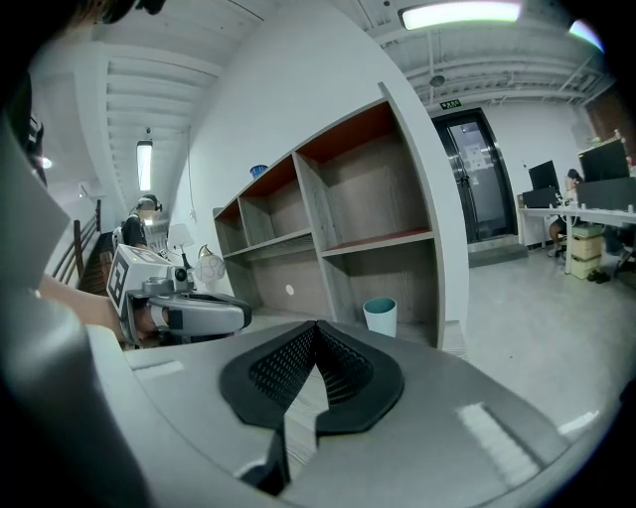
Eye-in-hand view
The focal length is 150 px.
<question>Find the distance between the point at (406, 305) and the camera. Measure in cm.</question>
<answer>39.1 cm.</answer>
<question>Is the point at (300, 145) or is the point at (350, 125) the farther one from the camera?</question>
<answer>The point at (300, 145).</answer>
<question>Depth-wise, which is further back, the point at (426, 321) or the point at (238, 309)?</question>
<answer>The point at (426, 321).</answer>
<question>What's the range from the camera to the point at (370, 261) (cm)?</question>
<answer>43.1 cm.</answer>
